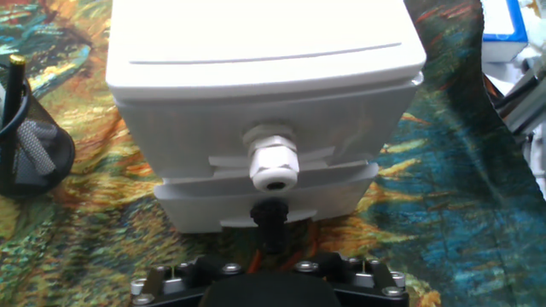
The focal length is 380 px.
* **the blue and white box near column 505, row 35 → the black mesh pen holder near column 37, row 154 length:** 0.476 m
